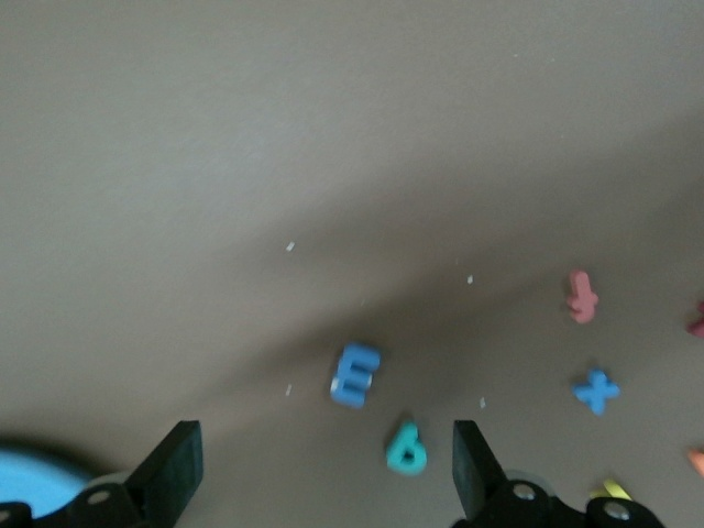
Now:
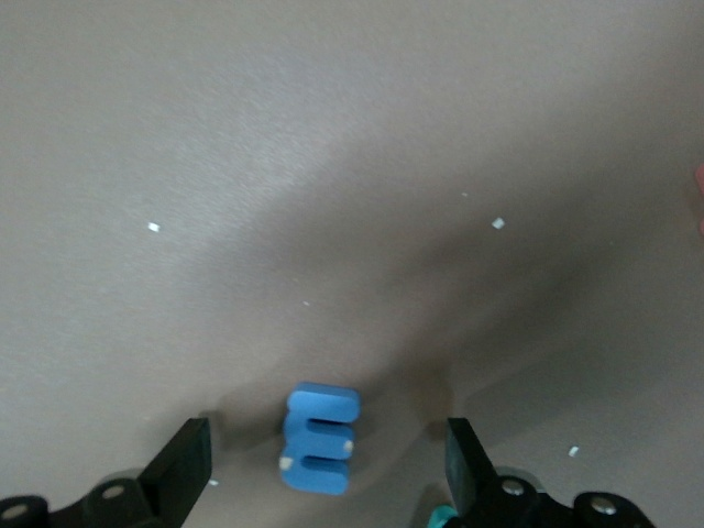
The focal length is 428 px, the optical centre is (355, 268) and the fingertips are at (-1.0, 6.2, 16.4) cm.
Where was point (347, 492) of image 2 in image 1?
[362, 408]
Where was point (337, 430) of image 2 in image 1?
[365, 373]
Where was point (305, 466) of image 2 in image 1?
[344, 390]
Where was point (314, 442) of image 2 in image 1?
[351, 377]
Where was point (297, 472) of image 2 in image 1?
[338, 393]
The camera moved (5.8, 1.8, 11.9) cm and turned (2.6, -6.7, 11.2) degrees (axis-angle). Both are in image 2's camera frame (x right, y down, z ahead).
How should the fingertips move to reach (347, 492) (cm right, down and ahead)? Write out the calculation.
Same point in image 1: (362, 408)
Lens distortion: small
Corrected for the turn = (362, 408) rotated by (-2.6, 6.7, -11.2) degrees = (443, 423)
Parallax in x = 443 - 347 = 96 px
Pixels from centre = 443 - 355 = 88 px
Depth = (focal length * move right - pixels from centre * move ahead) / parallax = (428 * 5.8 - 88 * 11.9) / 96 = (2482.4 - 1047.2) / 96 = 1435.2 / 96 = 15.0 cm
Right of the camera = (x - centre x) * depth / focal length = (347 - 355) * 15.0 / 428 = -0.3 cm
Down from the camera = (y - centre y) * depth / focal length = (492 - 268) * 15.0 / 428 = 7.9 cm
From the fingertips = (right, down, depth) - fingertips = (-0.3, 7.9, 15.0) - (-1.0, 6.2, 16.4) = (0.7, 1.7, -1.4) cm
Between the fingers? maybe
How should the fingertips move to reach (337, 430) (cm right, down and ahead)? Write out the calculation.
Same point in image 1: (365, 373)
Lens distortion: small
Corrected for the turn = (365, 373) rotated by (-2.6, 6.7, -11.2) degrees = (438, 386)
Parallax in x = 438 - 337 = 101 px
Pixels from centre = 438 - 355 = 83 px
Depth = (focal length * move right - pixels from centre * move ahead) / parallax = (428 * 5.8 - 83 * 11.9) / 101 = (2482.4 - 987.7) / 101 = 1494.7 / 101 = 14.8 cm
Right of the camera = (x - centre x) * depth / focal length = (337 - 355) * 14.8 / 428 = -0.6 cm
Down from the camera = (y - centre y) * depth / focal length = (430 - 268) * 14.8 / 428 = 5.6 cm
From the fingertips = (right, down, depth) - fingertips = (-0.6, 5.6, 14.8) - (-1.0, 6.2, 16.4) = (0.4, -0.6, -1.6) cm
Between the fingers? yes
